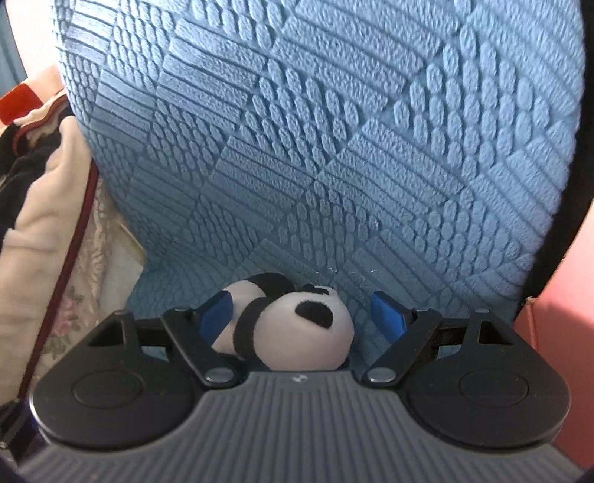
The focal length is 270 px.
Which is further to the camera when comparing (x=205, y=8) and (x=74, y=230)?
(x=74, y=230)

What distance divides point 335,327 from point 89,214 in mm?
237

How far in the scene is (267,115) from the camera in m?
0.140

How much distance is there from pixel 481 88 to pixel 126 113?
0.731 feet

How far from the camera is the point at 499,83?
0.260ft

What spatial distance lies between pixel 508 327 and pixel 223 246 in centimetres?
20.5

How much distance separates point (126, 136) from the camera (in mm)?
177

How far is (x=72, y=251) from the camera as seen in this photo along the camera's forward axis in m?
0.186

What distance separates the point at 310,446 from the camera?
0.120 feet

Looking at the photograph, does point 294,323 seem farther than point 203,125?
No

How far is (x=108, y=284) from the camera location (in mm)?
223

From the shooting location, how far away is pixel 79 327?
0.189m

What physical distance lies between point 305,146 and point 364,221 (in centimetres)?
6.0

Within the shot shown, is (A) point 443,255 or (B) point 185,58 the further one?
(A) point 443,255

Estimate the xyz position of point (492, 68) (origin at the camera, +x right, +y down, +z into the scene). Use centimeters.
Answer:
(7.8, -6.4, 7.7)

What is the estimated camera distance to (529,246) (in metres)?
0.115

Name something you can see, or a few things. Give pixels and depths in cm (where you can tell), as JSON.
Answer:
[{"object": "small black-and-white panda plush", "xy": [308, 331], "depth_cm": 11.7}, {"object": "blue backrest", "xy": [316, 130], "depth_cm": 13.7}, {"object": "pink box", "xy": [564, 334]}]

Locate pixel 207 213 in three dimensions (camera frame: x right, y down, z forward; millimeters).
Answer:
(-74, -11, 206)
